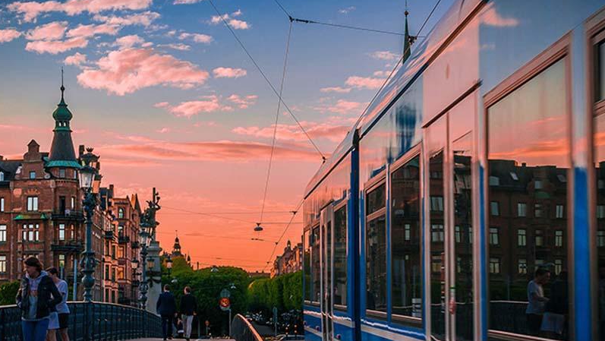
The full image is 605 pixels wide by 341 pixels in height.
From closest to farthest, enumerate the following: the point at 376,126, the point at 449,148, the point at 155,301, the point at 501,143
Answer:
the point at 501,143 → the point at 449,148 → the point at 376,126 → the point at 155,301

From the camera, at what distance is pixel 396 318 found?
364 inches

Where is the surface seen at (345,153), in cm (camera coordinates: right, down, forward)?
(52, -20, 1339)

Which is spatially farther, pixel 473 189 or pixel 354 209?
pixel 354 209

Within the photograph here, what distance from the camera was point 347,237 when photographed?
42.5ft

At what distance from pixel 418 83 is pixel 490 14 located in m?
2.38

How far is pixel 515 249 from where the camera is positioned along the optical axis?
18.5 feet

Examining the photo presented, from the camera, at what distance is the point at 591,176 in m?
4.50

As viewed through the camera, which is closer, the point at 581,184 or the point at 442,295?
the point at 581,184

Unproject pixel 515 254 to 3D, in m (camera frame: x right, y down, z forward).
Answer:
(1.09, 0.43, 5.62)

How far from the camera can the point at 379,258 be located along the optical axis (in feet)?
33.9

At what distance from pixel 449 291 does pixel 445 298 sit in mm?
137

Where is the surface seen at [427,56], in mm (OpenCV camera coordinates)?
(933, -848, 8246)

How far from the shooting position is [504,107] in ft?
19.5

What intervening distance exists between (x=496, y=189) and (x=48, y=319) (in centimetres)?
1114

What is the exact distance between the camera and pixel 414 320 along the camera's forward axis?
8.36 meters

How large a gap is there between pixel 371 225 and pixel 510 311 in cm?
529

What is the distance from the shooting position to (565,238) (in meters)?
4.79

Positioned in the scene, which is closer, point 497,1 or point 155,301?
point 497,1

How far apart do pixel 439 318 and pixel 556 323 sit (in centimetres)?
254

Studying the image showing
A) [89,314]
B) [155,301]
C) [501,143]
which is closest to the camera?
[501,143]

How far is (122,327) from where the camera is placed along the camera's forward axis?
35.2 m

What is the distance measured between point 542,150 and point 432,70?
2.96 meters
